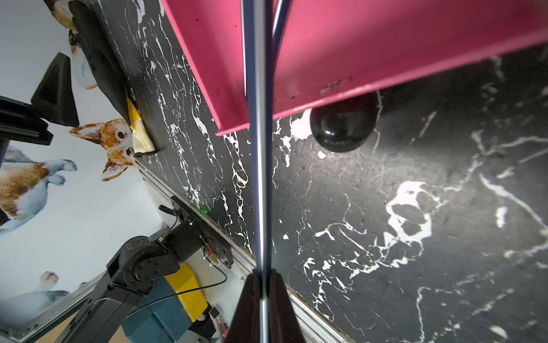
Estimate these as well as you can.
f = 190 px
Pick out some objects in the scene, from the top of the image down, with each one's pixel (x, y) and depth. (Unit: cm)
1. black and yellow cloth: [108, 75], 30.7 cm
2. black round object: [344, 126], 8.6 cm

